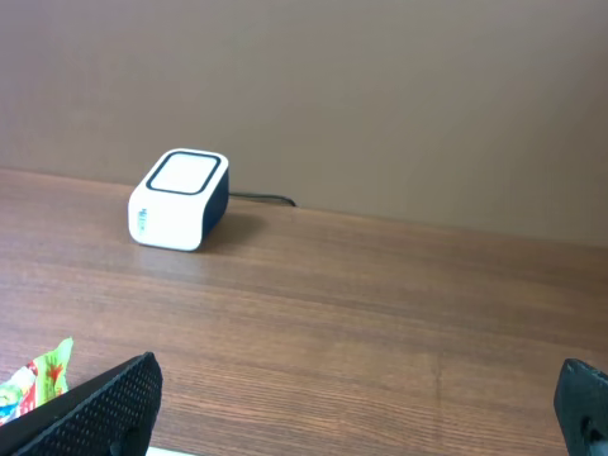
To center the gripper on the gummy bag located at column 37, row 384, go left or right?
left

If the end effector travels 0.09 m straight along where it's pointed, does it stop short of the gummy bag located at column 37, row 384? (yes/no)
yes

